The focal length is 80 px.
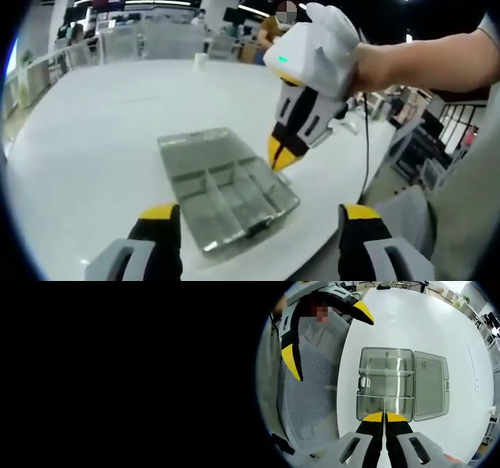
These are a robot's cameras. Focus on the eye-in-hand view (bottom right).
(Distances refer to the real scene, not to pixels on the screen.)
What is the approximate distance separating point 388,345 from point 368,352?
7.2 centimetres

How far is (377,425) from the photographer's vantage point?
71 millimetres

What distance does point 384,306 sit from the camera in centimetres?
27.5

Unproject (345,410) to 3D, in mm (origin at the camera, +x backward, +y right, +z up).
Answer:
(-197, -99, -98)

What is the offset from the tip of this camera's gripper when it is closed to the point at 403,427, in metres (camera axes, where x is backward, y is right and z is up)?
(0.063, 0.010, 0.005)

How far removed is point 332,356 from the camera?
0.762 feet

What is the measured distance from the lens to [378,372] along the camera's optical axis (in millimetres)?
182

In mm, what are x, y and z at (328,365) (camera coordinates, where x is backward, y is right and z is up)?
(-220, -169, 31)

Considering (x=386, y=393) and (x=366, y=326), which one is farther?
(x=366, y=326)

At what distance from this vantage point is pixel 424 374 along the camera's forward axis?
0.186 meters

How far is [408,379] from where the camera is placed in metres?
0.191

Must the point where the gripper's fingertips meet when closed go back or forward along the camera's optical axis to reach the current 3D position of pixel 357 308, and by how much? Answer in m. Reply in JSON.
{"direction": "back", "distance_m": 0.037}

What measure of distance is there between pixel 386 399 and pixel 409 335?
0.688 ft

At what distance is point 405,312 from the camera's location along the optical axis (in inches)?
10.33

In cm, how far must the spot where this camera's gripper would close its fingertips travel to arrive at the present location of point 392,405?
7.3

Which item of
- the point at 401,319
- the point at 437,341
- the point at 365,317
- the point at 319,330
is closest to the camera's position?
the point at 365,317

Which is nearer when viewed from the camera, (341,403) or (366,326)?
(341,403)

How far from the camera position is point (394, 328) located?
243 millimetres

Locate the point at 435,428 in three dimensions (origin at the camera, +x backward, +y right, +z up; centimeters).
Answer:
(-17.4, 16.6, -16.4)

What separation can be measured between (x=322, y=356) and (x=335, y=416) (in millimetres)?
197

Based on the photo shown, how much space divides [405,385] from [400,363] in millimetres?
61

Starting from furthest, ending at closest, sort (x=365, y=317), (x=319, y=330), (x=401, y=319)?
(x=401, y=319)
(x=319, y=330)
(x=365, y=317)

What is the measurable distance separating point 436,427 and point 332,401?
34.0cm

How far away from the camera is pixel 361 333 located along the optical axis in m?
0.244

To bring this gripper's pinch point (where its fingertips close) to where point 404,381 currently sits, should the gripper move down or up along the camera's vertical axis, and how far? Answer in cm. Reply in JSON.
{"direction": "up", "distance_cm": 4.1}

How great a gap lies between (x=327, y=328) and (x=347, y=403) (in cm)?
24.1
